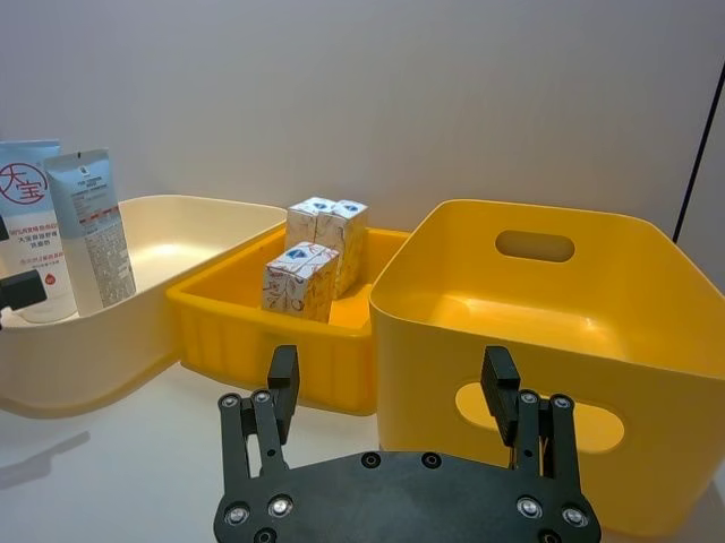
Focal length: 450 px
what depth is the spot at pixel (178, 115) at The spot at pixel (178, 115) sits about 59.3cm away.
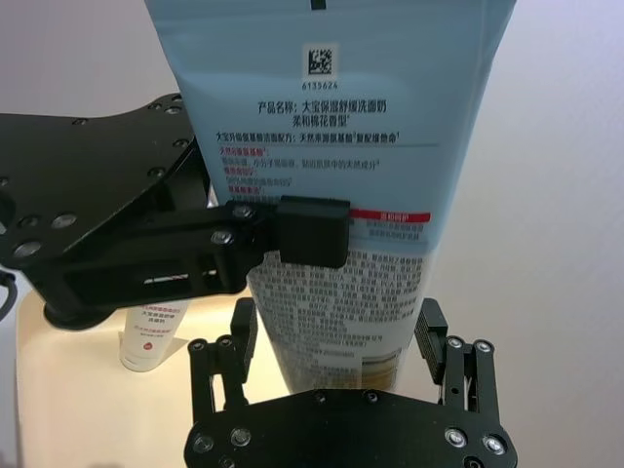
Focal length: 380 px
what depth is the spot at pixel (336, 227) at The spot at pixel (336, 227) sits about 7.4cm away.
